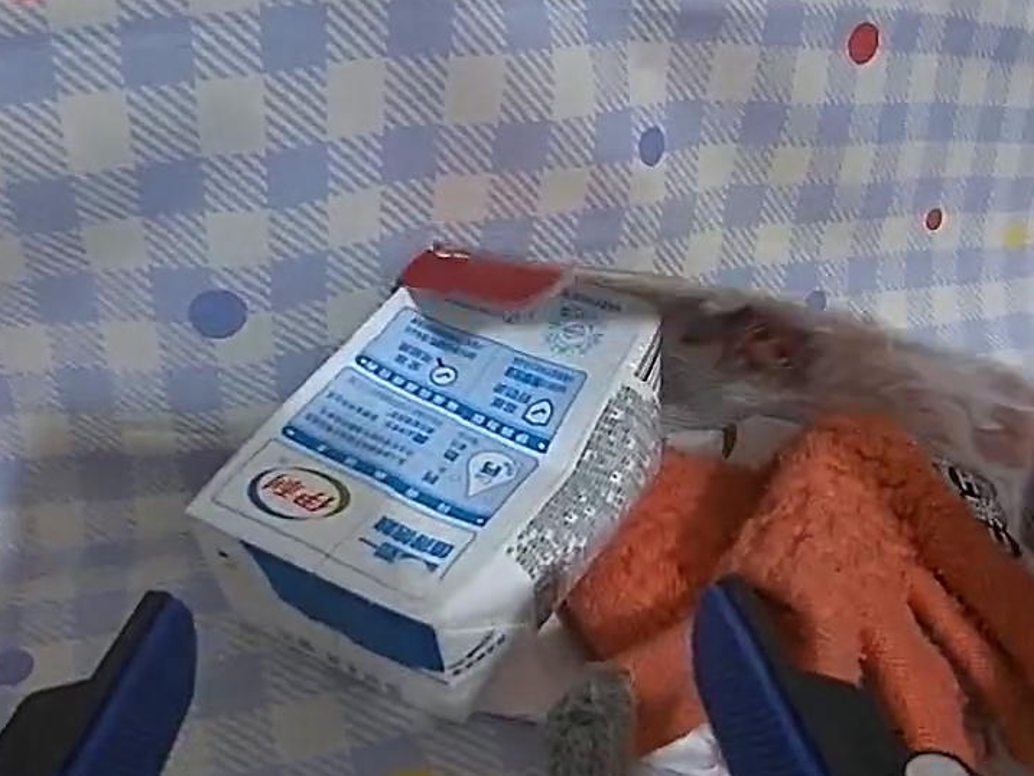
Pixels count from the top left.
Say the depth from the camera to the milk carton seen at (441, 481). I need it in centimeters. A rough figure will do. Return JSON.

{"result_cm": 19}

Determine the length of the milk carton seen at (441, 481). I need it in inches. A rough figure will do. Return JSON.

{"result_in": 4}

